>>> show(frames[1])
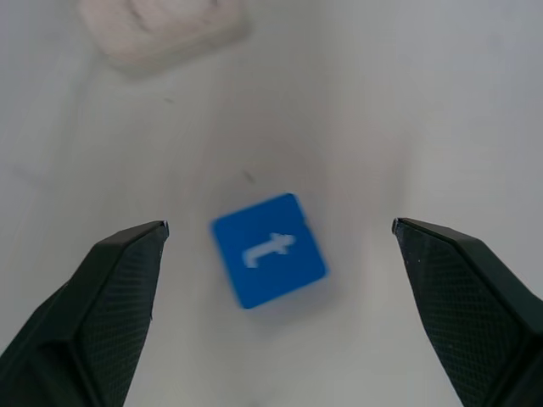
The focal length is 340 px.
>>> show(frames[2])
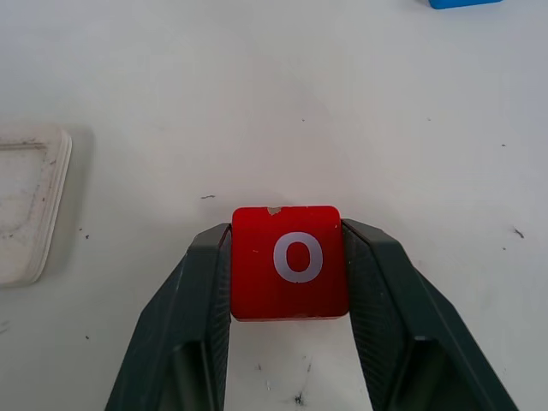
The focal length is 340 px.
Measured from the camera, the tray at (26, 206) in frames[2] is 11.1 centimeters away.
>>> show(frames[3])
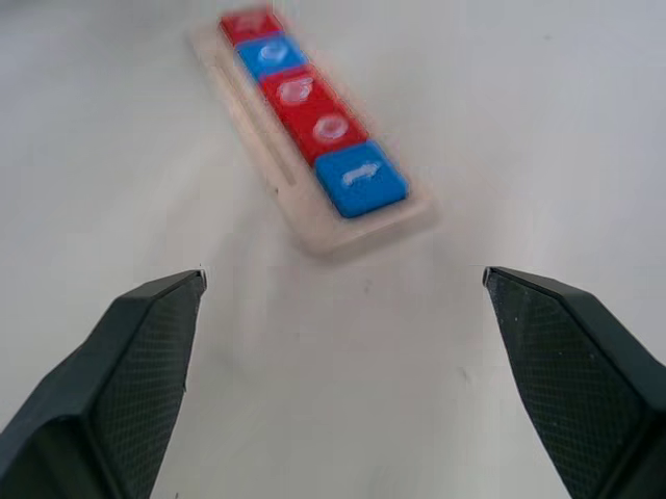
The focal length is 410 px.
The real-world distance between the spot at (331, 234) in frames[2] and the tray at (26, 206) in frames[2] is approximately 10.0 centimeters.
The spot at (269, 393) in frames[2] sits 9.7 centimeters from the camera.
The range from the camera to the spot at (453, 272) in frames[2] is 11.2 centimeters.
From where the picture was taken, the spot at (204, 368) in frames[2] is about 6.0 centimeters away.
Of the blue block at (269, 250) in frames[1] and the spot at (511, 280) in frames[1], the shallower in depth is the spot at (511, 280) in frames[1].
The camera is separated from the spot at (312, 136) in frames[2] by 13.2 centimeters.
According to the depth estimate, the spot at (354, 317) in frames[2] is 8.6 centimeters from the camera.
